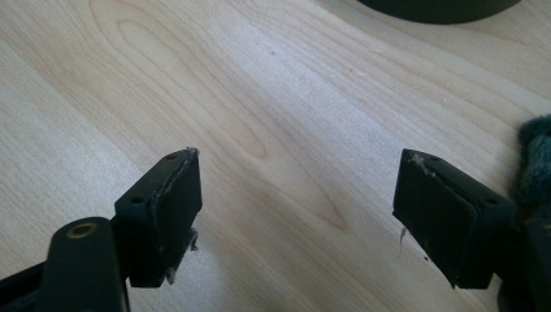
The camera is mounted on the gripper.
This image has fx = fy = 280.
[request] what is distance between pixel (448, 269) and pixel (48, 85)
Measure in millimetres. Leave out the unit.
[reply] 182
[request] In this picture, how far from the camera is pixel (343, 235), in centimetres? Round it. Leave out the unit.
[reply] 13
